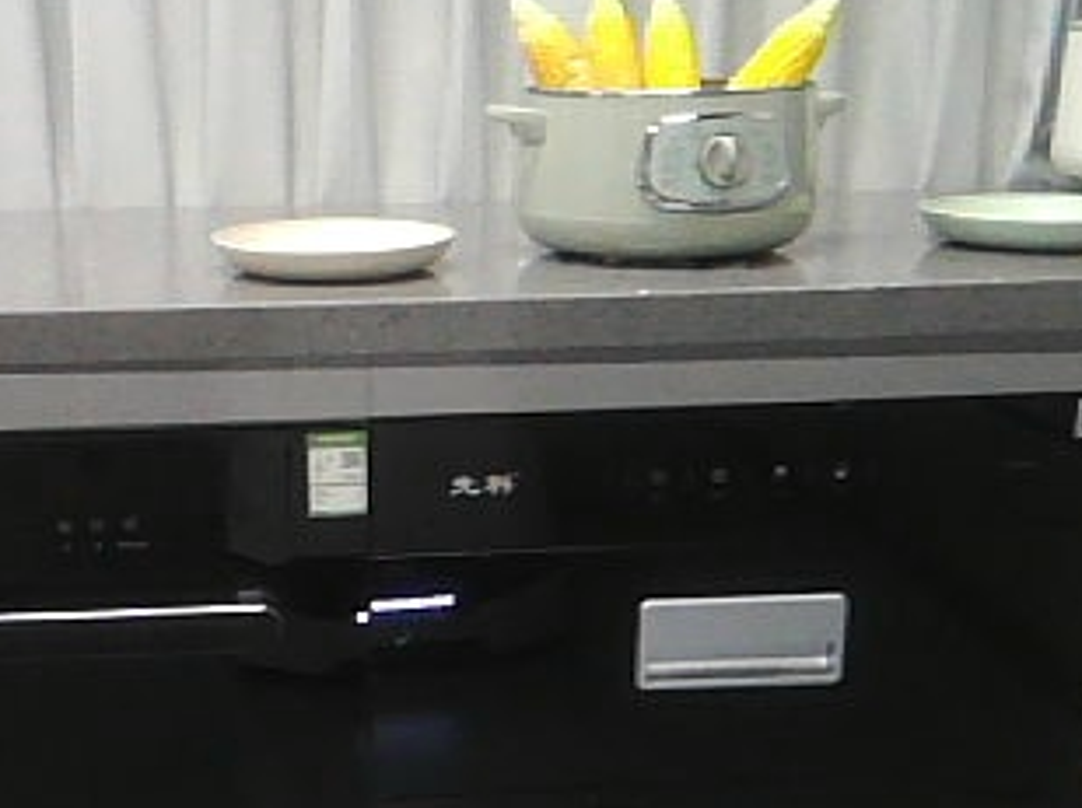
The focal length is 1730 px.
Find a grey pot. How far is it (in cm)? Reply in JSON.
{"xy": [660, 187], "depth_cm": 131.6}
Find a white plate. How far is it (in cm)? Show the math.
Position in the image: (334, 250)
Edge pixels: (218, 250), (449, 250)
Span in the image = 449 - 218 = 231 px
True span ≈ 17.7 cm
Distance from the camera = focal length * true span / span in the image = 1730 * 17.7 / 231 = 132.6 cm
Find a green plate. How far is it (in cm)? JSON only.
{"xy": [1045, 218], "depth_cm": 138.4}
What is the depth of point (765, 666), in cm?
135.2
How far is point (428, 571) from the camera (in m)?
1.309
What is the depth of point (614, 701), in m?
1.353
